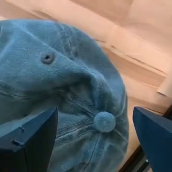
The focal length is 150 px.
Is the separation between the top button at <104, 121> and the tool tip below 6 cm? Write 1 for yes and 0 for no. 1
